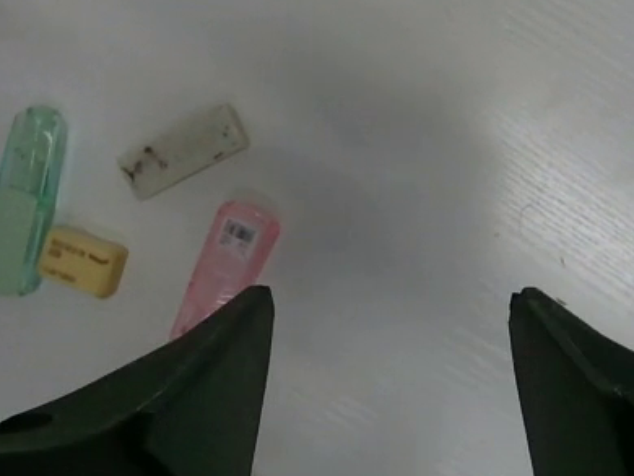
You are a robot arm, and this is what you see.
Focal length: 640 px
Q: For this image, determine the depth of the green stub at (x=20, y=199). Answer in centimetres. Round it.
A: 30 centimetres.
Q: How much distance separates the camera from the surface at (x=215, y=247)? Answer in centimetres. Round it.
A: 28 centimetres.
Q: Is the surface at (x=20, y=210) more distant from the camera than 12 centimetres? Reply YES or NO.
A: YES.
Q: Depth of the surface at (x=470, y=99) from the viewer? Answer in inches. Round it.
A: 10 inches.
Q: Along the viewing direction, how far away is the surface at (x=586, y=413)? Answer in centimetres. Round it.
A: 9 centimetres.
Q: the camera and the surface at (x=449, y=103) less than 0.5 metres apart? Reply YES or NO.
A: YES.
